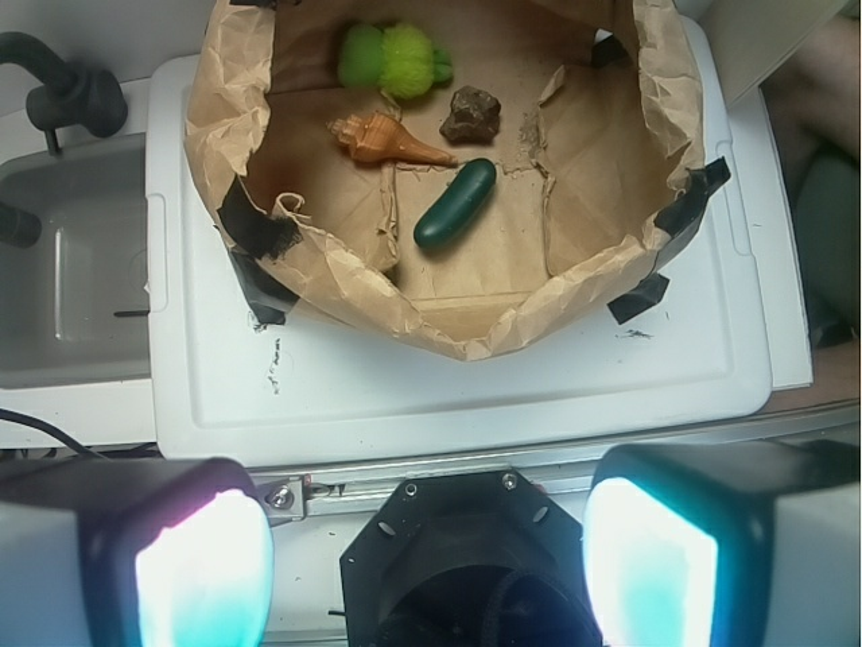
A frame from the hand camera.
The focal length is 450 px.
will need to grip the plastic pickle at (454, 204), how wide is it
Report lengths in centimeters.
2.7cm
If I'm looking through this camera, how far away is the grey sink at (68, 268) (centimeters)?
30.9cm
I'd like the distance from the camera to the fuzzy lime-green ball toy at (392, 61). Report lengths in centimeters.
27.3cm
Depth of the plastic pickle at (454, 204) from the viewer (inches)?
11.0in
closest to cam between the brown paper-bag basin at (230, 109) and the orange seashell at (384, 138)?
the brown paper-bag basin
